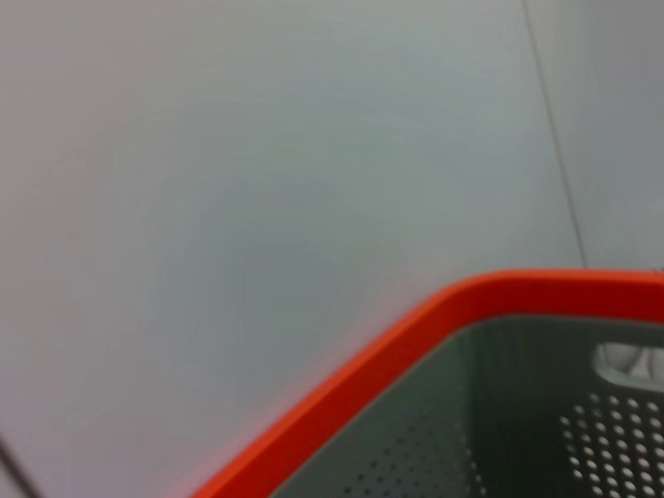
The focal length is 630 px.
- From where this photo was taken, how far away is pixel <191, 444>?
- Around 0.273 m
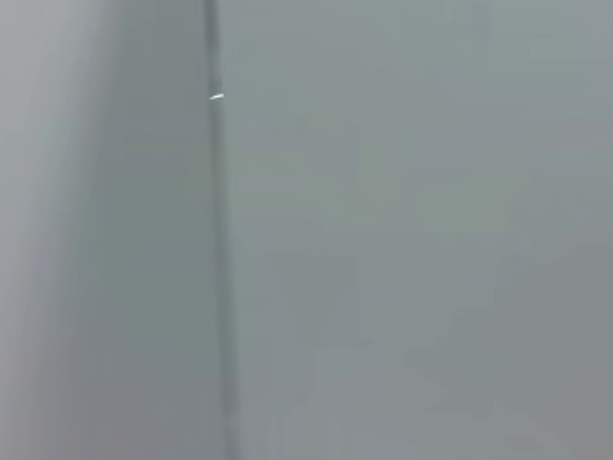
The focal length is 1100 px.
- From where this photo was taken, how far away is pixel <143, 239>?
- Around 0.692 m
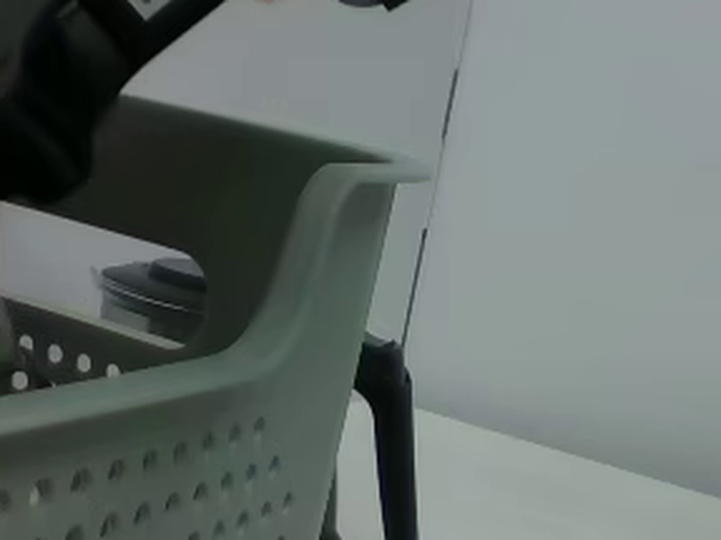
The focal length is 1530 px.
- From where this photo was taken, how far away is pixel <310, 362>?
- Around 0.320 m
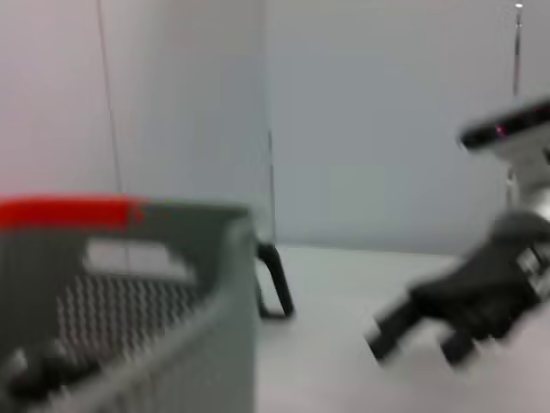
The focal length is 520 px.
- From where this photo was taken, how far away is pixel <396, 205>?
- Around 0.873 m
